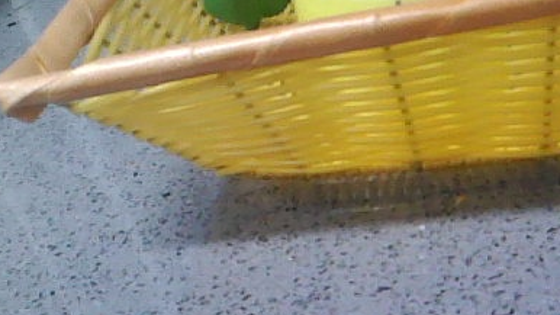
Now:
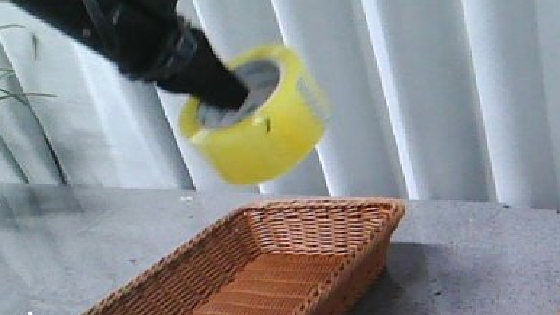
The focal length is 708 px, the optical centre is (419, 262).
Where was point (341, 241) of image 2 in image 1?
out of view
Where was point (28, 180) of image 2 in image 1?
out of view
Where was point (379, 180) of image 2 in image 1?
out of view
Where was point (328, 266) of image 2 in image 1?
out of view
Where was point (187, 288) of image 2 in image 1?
out of view
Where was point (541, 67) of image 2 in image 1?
out of view
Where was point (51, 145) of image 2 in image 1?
out of view
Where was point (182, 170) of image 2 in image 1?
out of view
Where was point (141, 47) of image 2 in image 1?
out of view
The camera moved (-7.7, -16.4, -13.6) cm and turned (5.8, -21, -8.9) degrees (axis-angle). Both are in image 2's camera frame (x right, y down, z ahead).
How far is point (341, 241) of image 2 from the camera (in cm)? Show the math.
Same point in image 1: out of view, so can't triangulate
Estimated depth ≈ 80.0 cm
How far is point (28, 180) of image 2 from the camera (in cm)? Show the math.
Same point in image 1: out of view, so can't triangulate
Estimated depth ≈ 140.2 cm
